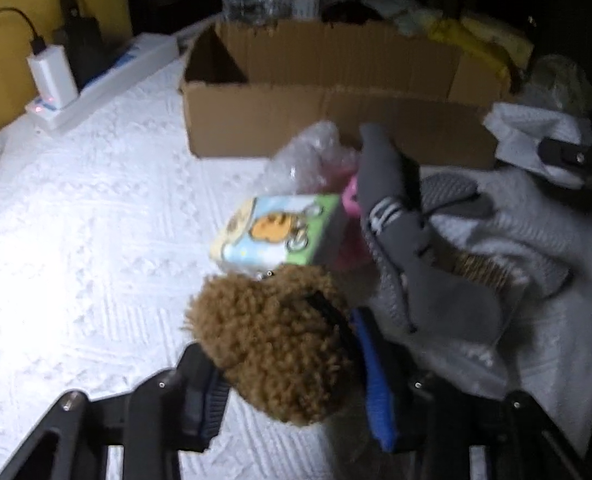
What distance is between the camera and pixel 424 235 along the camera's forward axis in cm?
14.8

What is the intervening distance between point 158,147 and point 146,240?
0.094 m

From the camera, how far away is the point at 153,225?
0.206 metres

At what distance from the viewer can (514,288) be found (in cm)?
15.6

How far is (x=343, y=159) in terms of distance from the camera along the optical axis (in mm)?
205

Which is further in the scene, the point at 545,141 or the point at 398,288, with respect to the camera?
the point at 545,141

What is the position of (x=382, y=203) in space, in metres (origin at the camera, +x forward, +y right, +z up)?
(0.155, 0.041, 0.017)

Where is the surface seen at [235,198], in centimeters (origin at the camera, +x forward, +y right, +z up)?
(22.4, -4.1, 2.8)

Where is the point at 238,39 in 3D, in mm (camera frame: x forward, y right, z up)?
(268, -53, 186)

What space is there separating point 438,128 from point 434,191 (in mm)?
78

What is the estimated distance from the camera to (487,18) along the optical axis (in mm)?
386

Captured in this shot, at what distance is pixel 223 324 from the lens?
0.091 meters

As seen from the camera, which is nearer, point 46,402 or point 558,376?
point 46,402

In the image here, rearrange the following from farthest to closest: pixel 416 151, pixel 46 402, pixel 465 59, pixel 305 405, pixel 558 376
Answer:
pixel 465 59 > pixel 416 151 > pixel 558 376 > pixel 46 402 > pixel 305 405

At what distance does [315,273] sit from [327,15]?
403 mm

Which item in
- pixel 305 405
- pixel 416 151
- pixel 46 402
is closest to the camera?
pixel 305 405

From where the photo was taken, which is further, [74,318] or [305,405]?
[74,318]

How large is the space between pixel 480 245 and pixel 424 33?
1.367ft

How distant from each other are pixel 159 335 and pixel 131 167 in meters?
0.140

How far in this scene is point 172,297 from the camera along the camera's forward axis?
0.179 metres

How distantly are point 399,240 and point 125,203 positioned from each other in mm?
182

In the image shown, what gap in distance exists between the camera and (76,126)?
0.262 meters

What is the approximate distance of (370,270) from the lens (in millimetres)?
198
